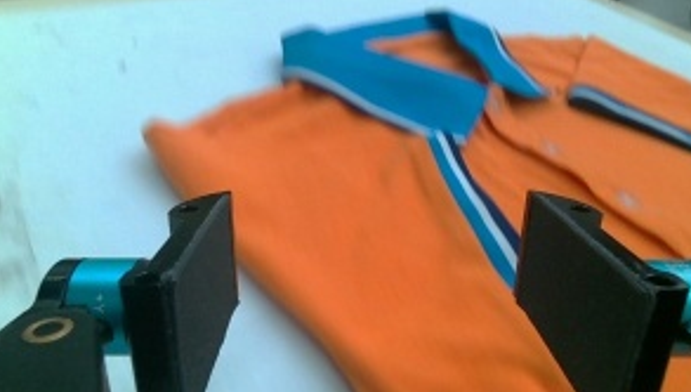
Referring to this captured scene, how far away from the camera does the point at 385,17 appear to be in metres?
0.438

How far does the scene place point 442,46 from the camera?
0.385 meters

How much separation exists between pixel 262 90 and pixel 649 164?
24.1 cm

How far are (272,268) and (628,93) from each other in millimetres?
314

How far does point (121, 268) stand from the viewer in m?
0.080

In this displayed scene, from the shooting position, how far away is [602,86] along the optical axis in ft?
1.258

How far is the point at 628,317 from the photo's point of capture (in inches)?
2.95

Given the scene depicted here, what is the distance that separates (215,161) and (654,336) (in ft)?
0.647

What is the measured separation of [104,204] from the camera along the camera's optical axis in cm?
21.6

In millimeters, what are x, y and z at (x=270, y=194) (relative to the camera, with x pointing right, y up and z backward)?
(-35, 0, -236)

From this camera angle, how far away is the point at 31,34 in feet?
1.033

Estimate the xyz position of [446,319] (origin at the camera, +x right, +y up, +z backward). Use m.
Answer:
(0.039, -0.048, -0.196)

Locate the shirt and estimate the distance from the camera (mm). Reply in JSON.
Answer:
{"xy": [399, 249], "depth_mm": 223}

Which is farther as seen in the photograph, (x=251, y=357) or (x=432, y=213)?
(x=432, y=213)

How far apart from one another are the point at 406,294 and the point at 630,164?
19.4cm

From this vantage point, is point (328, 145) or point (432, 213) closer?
point (432, 213)

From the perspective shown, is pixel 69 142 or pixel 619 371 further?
pixel 69 142

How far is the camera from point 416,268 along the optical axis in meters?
0.216
